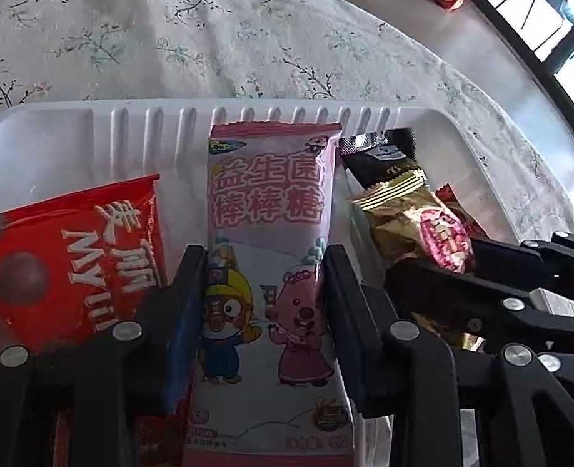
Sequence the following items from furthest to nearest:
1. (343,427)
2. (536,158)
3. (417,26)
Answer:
1. (417,26)
2. (536,158)
3. (343,427)

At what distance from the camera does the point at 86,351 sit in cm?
7.0

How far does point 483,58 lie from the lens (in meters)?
1.602

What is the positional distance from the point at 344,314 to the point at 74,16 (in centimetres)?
24.3

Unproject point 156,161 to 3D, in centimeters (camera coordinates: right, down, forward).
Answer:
(-6.1, -3.2, 17.0)

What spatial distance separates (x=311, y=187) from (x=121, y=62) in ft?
0.517

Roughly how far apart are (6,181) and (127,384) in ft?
0.362

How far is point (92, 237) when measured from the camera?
109mm

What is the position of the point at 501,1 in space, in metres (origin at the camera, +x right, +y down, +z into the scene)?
(1.507, -1.478, 1.981)

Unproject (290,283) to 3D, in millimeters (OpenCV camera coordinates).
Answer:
(1, 13, 103)

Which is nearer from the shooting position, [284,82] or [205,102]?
[205,102]

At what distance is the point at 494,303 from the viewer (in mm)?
106

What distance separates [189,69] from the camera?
21.0cm

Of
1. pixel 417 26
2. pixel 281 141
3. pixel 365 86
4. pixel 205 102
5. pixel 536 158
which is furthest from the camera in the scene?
pixel 417 26

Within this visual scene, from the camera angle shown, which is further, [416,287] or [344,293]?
[416,287]

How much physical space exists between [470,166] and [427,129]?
0.125ft

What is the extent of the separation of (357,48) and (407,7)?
1.590 meters

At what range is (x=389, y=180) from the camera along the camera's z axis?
167 millimetres

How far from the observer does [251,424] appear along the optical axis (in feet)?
0.302

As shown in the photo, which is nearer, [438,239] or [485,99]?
[438,239]

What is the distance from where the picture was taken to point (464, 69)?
57.03 inches

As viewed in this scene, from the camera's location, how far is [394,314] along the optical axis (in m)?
0.089

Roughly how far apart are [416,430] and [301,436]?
0.042 metres
